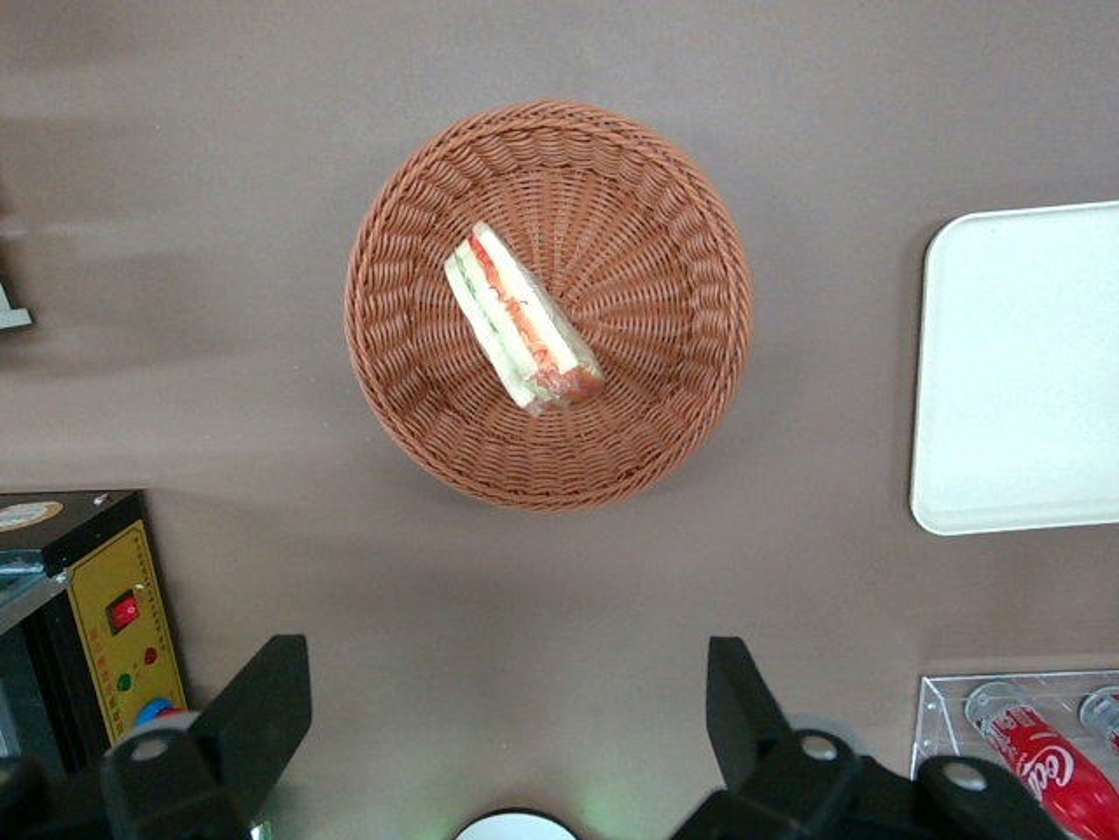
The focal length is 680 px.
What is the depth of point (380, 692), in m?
0.646
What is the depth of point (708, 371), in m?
0.507
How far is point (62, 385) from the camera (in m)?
0.564
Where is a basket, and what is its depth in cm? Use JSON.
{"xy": [681, 403], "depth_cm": 52.5}
